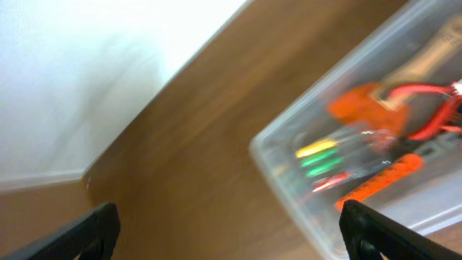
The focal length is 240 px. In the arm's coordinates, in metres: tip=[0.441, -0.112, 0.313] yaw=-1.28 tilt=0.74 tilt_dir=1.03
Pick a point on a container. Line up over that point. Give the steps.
Container: pixel (421, 201)
Going straight down, the gripper lands at: (337, 164)
Error right in the picture ≈ 0.104 m
Error up in the picture ≈ -0.046 m
Picture right, in the arm's axes = (cos(yaw), sin(yaw)) = (cos(-1.28), sin(-1.28)) = (0.287, -0.958)
Picture up, in the arm's axes = (-sin(yaw), cos(yaw)) = (0.958, 0.287)
Move = error right * picture right + error up * picture up = 0.104 * (0.287, -0.958) + (-0.046) * (0.958, 0.287) = (-0.014, -0.113) m
Target = tip + move = (0.441, -0.112) + (-0.014, -0.113) = (0.427, -0.225) m
Length of the move = sqrt((-0.014)^2 + (-0.113)^2) = 0.114 m
Lined up already (within 0.02 m)? 0.114 >= 0.02, so no
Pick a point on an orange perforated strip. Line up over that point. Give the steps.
Orange perforated strip: pixel (409, 162)
Going straight down, the gripper lands at: (337, 164)
Error right in the picture ≈ 0.090 m
Error up in the picture ≈ 0.008 m
Picture right, in the arm's axes = (cos(yaw), sin(yaw)) = (cos(-1.28), sin(-1.28)) = (0.287, -0.958)
Picture up, in the arm's axes = (-sin(yaw), cos(yaw)) = (0.958, 0.287)
Move = error right * picture right + error up * picture up = 0.090 * (0.287, -0.958) + 0.008 * (0.958, 0.287) = (0.033, -0.084) m
Target = tip + move = (0.441, -0.112) + (0.033, -0.084) = (0.474, -0.196) m
Length of the move = sqrt(0.033^2 + (-0.084)^2) = 0.090 m
Lined up already (within 0.02 m)? 0.090 >= 0.02, so no
